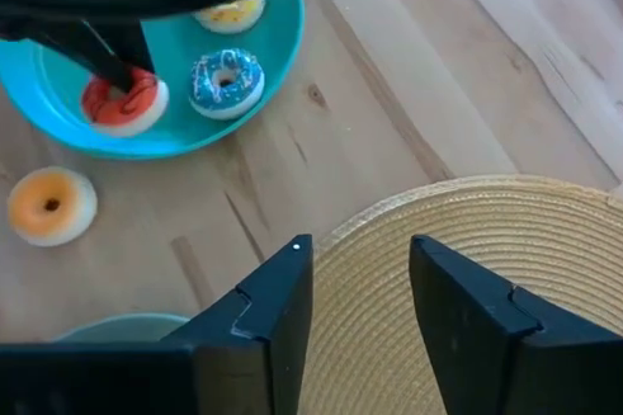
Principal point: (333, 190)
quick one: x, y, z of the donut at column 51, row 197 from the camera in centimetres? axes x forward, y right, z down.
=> (24.3, -16.6, 0.4)
